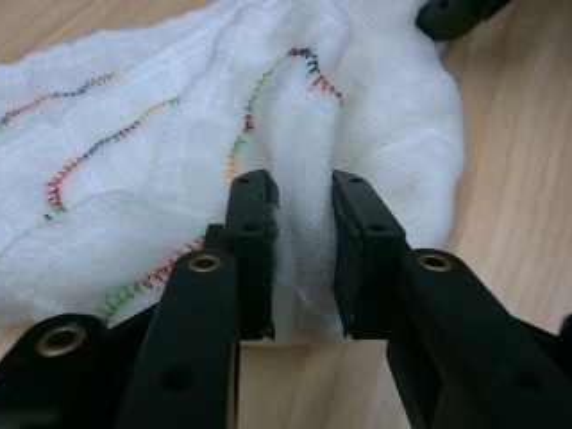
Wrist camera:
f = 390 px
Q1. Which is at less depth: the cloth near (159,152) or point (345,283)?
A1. point (345,283)

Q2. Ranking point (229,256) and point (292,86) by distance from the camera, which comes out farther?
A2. point (292,86)

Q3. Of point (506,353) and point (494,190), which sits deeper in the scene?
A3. point (494,190)

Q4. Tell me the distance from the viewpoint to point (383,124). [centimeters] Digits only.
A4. 11.7

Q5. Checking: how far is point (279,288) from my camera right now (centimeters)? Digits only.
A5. 9.8

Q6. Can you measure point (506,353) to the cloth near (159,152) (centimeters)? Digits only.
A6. 10.6

